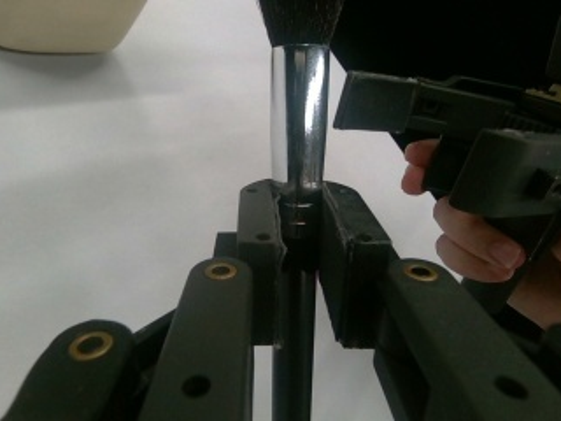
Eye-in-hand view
<question>how far between the makeup brush located at [298, 106] and the point at [535, 149]
In millimeters, please.</question>
<answer>64</answer>
<question>Determine the distance from the point at [230, 156] to the point at [123, 214]. In millimeters, please.</question>
<answer>94</answer>
<question>Report the depth value at the makeup brush located at [298, 106]. In millimeters, please.</question>
<answer>78</answer>
<question>Let me know the depth of the point at [249, 44]. In millimeters, please.</question>
<answer>342</answer>
<question>Tell me the distance from the viewpoint to the point at [230, 156]. In millimeters, please.</question>
<answer>254</answer>
